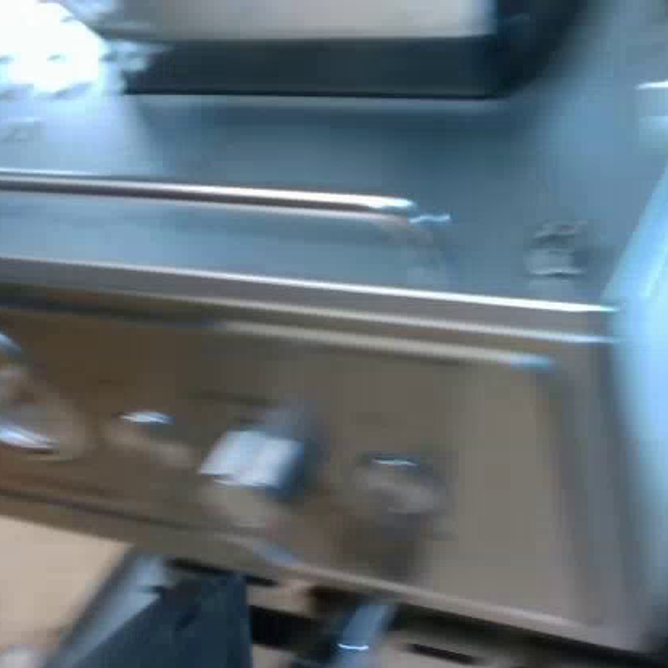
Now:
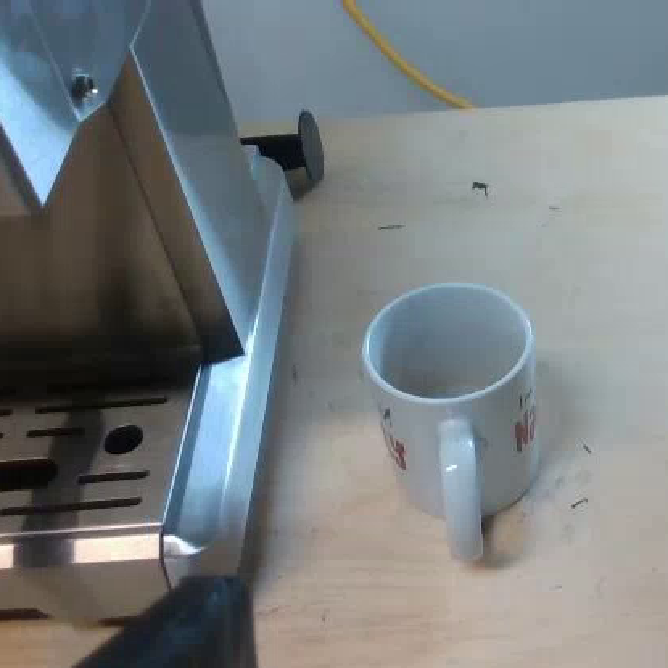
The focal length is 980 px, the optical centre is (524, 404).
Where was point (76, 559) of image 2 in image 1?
out of view
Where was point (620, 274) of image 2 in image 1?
out of view
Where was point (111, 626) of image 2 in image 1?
out of view
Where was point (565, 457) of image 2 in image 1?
out of view
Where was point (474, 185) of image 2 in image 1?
out of view
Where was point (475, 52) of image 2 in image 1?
out of view
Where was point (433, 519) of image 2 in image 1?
out of view
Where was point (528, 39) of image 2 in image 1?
out of view
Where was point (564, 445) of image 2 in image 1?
out of view
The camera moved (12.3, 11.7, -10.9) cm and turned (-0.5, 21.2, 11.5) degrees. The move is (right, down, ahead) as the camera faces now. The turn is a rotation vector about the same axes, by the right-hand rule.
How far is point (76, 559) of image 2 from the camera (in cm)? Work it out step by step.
Match in image 1: out of view, so can't triangulate
Depth by eye ≈ 44.3 cm
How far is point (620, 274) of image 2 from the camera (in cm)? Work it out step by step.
Match in image 1: out of view, so can't triangulate
Depth by eye ≈ 63.7 cm
